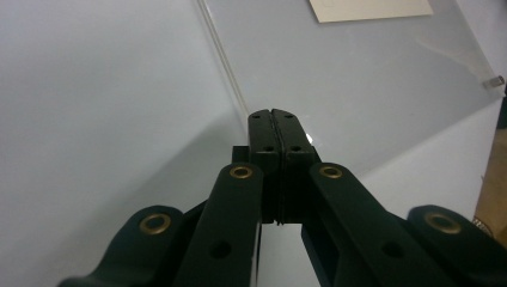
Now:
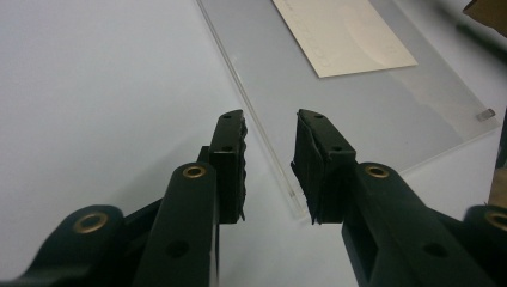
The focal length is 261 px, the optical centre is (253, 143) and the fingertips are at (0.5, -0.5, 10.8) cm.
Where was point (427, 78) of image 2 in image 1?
[440, 31]
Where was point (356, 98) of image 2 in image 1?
[362, 54]
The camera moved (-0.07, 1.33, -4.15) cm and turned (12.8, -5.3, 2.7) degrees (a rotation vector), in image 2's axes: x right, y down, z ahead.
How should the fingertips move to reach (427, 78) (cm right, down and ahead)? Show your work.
Match in image 1: (440, 31)
Lens distortion: small
Without the rotation = (440, 31) rotated by (-12.8, 5.3, -2.7) degrees = (459, 81)
Disparity in x = 459 - 427 = 32 px
Pixels from centre = 459 - 253 = 206 px
Depth = (focal length · move right - pixels from centre · move ahead) / disparity = (261 · (-0.07) - 206 · (-4.15)) / 32 = (-18.27 - (-854.9)) / 32 = 836.63 / 32 = 26.1 cm
Right of the camera ≈ 17.6 cm
Down from the camera ≈ -6.7 cm
From the fingertips = (right, down, depth) - fingertips = (17.6, -6.7, 26.1) - (0.5, -0.5, 10.8) = (17.1, -6.2, 15.3) cm
Between the fingers? no
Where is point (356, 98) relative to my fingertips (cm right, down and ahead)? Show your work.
Match in image 1: (362, 54)
Lens distortion: small
Without the rotation = (362, 54) rotated by (-12.8, 5.3, -2.7) degrees = (382, 108)
Disparity in x = 382 - 356 = 26 px
Pixels from centre = 382 - 253 = 129 px
Depth = (focal length · move right - pixels from centre · move ahead) / disparity = (261 · (-0.07) - 129 · (-4.15)) / 26 = (-18.27 - (-535.35)) / 26 = 517.08 / 26 = 19.9 cm
Right of the camera = (x - centre x) · depth / focal length = (356 - 253) · 19.9 / 261 = 7.9 cm
Down from the camera = (y - centre y) · depth / focal length = (98 - 143) · 19.9 / 261 = -3.4 cm
From the fingertips = (right, down, depth) - fingertips = (7.9, -3.4, 19.9) - (0.5, -0.5, 10.8) = (7.4, -2.9, 9.1) cm
Between the fingers? no
